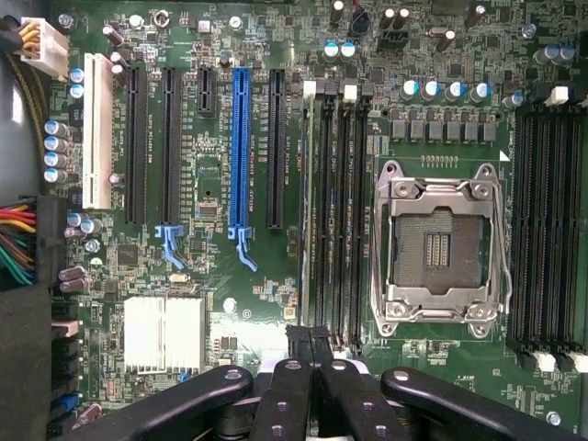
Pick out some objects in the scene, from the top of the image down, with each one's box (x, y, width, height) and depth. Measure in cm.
1. green motherboard: [51, 0, 536, 432]; 21.3 cm
2. white power connector: [20, 17, 49, 64]; 19.8 cm
3. silver CPU socket: [370, 161, 142, 177]; 21.1 cm
4. black power connector: [30, 196, 37, 90]; 19.7 cm
5. white heatsink: [124, 297, 81, 77]; 20.6 cm

